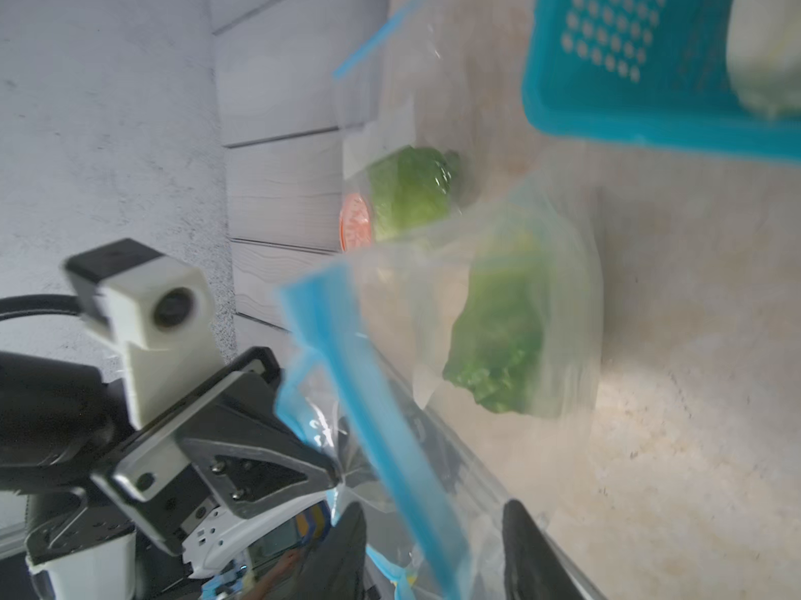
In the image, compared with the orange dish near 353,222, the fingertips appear lower.
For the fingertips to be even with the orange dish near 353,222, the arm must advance 42.3 cm.
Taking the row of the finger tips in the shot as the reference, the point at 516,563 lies below it.
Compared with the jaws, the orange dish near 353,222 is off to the left.
